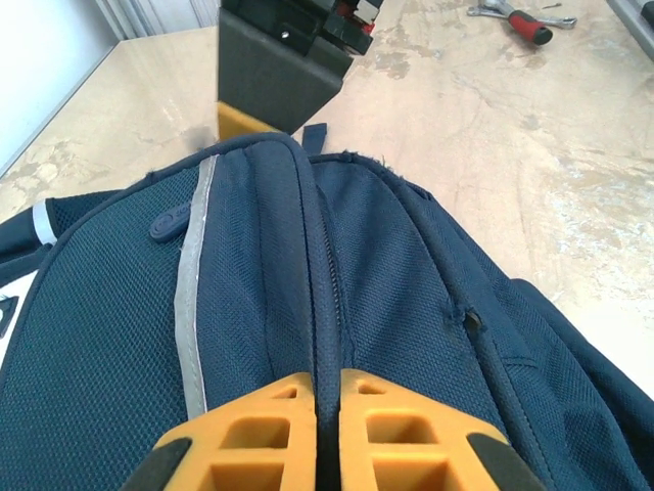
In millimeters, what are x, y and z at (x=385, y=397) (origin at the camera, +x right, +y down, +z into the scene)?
(12, 29, 76)

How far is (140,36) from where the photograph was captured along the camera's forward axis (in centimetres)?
72.4

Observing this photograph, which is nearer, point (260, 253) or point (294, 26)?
point (260, 253)

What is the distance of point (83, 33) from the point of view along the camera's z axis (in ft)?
2.30

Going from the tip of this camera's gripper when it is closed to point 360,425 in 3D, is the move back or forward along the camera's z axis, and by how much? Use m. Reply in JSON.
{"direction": "back", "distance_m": 0.027}

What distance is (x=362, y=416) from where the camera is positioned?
0.07 meters

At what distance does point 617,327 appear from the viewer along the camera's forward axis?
0.23 m

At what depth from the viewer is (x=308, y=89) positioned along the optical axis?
0.18 meters

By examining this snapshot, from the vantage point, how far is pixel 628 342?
225mm

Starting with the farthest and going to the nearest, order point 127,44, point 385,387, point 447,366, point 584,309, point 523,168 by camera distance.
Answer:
point 127,44 → point 523,168 → point 584,309 → point 447,366 → point 385,387

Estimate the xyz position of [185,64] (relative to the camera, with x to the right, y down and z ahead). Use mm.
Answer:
(-196, -253, 564)

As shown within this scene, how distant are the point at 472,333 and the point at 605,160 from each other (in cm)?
28.2

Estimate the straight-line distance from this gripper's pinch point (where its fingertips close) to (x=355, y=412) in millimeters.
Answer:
24

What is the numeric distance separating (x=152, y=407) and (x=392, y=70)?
17.31 inches

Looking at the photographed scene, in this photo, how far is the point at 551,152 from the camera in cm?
32.7

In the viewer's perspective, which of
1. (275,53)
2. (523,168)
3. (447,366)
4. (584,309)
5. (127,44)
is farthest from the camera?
(127,44)

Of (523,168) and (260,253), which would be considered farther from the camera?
(523,168)

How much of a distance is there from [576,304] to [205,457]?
0.837 feet

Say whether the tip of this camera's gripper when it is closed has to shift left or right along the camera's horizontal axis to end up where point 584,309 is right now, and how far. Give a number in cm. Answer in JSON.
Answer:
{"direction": "right", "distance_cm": 15.9}

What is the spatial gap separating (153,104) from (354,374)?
1.709 feet

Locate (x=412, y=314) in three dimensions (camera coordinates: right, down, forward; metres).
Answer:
(0.027, 0.021, 0.119)

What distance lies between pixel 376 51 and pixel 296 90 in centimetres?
35.7

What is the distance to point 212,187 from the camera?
0.15 m

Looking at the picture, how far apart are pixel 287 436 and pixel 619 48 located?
50.3 cm

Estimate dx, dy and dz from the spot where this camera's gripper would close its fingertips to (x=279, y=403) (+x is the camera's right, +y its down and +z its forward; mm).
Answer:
(-9, -4, -19)

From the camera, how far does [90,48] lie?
0.72m

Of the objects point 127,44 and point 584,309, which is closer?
point 584,309
